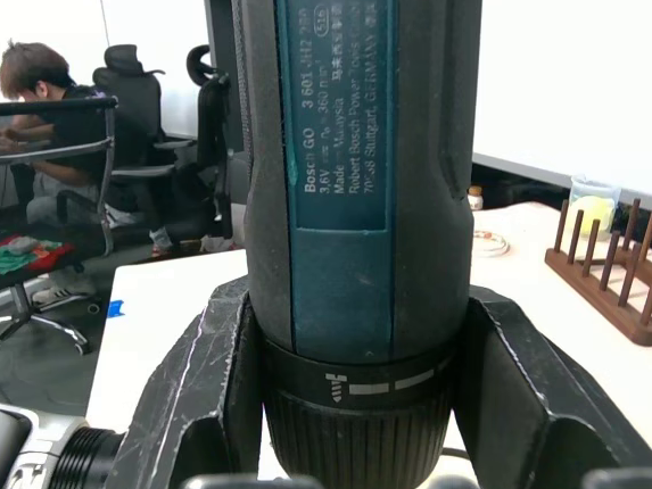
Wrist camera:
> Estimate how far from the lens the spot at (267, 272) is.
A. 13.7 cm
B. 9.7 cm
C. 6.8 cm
C.
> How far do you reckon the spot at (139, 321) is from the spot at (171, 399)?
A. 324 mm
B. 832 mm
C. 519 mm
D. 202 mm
C.
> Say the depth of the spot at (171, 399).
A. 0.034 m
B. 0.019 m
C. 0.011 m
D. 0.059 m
D.
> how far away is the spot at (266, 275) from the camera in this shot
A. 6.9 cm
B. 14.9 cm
A.
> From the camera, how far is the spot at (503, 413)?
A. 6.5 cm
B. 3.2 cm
A.
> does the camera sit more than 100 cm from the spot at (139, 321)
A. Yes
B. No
B.
